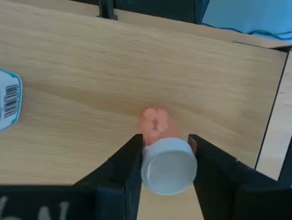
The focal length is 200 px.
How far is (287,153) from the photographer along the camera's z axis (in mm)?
127

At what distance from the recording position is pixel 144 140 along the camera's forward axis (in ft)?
0.314

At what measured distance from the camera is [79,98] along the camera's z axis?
0.443 ft

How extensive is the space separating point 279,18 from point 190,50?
1.219 meters

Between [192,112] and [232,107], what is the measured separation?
0.102 ft

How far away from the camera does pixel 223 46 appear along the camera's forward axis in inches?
5.36

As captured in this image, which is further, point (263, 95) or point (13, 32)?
point (263, 95)

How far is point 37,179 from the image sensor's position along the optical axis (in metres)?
0.147

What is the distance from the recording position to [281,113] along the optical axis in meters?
0.141

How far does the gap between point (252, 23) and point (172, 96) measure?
1138 millimetres

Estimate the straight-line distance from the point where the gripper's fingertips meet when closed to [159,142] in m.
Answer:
0.024

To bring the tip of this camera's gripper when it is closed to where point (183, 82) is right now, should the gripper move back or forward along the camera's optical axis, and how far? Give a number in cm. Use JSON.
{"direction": "forward", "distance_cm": 2.9}

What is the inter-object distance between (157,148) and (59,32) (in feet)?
0.321

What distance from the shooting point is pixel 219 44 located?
5.34 inches

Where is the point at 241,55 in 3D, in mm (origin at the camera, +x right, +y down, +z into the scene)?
(68, -38, 138)

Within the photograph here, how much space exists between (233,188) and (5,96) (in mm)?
121

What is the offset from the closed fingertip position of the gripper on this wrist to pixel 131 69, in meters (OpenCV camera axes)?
(-0.022, -0.045, 0.025)

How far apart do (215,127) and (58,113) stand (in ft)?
0.375

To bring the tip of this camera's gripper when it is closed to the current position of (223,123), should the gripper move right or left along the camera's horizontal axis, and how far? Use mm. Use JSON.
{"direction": "right", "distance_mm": 46}

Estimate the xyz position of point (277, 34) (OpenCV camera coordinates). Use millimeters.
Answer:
(720, -410, 1049)

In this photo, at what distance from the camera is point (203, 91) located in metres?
0.141

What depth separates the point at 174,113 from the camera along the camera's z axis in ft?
0.469

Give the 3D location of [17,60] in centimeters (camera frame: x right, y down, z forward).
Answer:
(-8.3, -3.2, 12.7)
